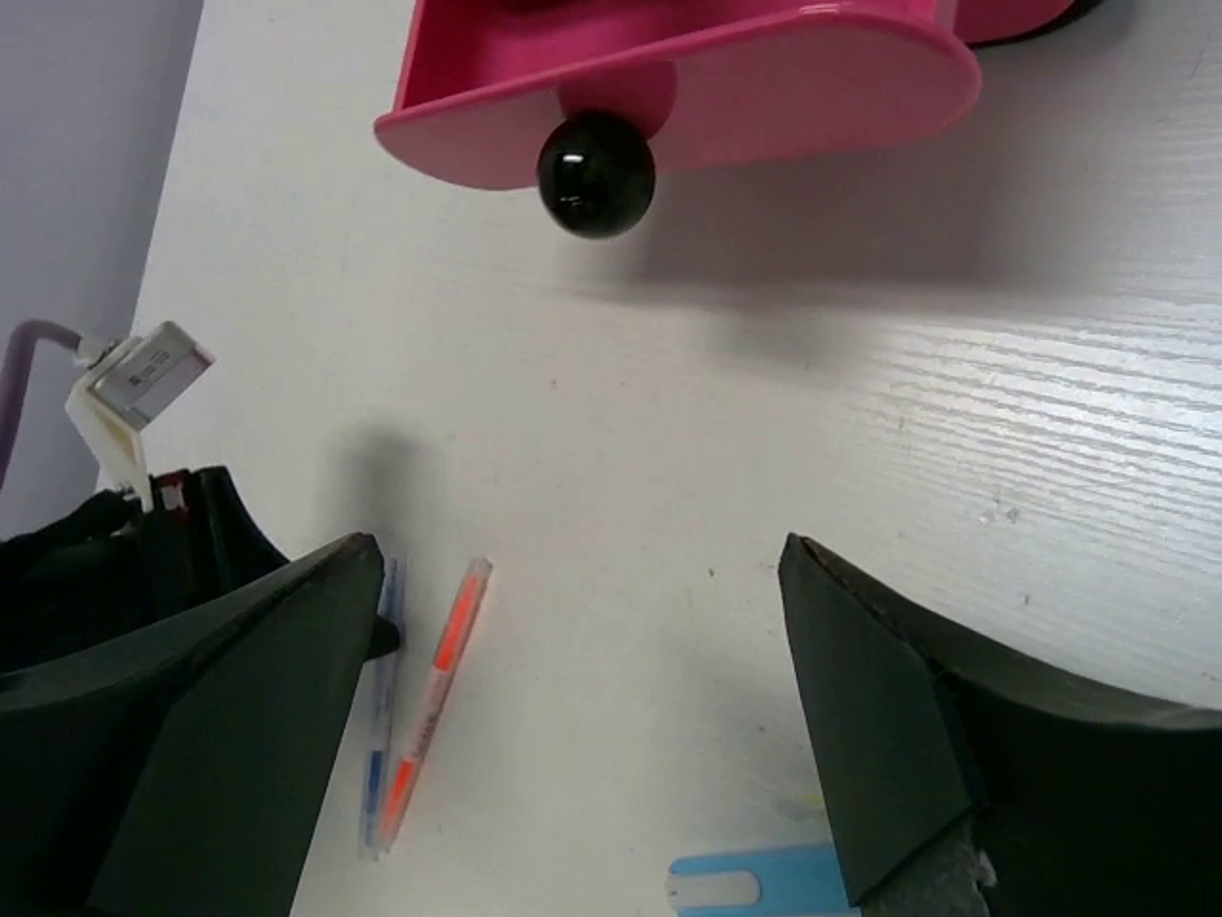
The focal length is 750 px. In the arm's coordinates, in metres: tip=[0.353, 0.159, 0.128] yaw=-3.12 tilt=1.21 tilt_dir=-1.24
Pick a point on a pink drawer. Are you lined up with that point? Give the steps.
Pink drawer: at (764, 86)
Going straight down, the gripper lands at: (824, 582)
Error right in the image: about 0.036 m, after correcting for the viewing angle (in raw pixels, the point is left of the landing spot)
Error up in the image: about 0.100 m
Image right, in the arm's axes = (cos(yaw), sin(yaw)) = (cos(-3.12), sin(-3.12)) = (-1.000, -0.022)
Image up, in the arm's axes = (-sin(yaw), cos(yaw)) = (0.022, -1.000)
Move = error right * image right + error up * image up = 0.036 * (-1.000, -0.022) + 0.100 * (0.022, -1.000) = (-0.034, -0.101) m
Goal = tip + move = (0.353, 0.159) + (-0.034, -0.101) = (0.319, 0.058) m
Distance to move = sqrt((-0.034)^2 + (-0.101)^2) = 0.107 m
Lined up (within 0.02 m)? 0.107 >= 0.02, so no
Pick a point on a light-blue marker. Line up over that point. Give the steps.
Light-blue marker: at (764, 885)
Going straight down, the gripper lands at: (824, 582)
Error right in the image: about -0.022 m
Error up in the image: about -0.092 m
Image right, in the arm's axes = (cos(yaw), sin(yaw)) = (cos(-3.12), sin(-3.12)) = (-1.000, -0.022)
Image up, in the arm's axes = (-sin(yaw), cos(yaw)) = (0.022, -1.000)
Move = error right * image right + error up * image up = -0.022 * (-1.000, -0.022) + (-0.092) * (0.022, -1.000) = (0.020, 0.092) m
Goal = tip + move = (0.353, 0.159) + (0.020, 0.092) = (0.373, 0.251) m
Distance to move = sqrt(0.020^2 + 0.092^2) = 0.094 m
Lined up to begin with (within 0.02 m)? 0.094 >= 0.02, so no
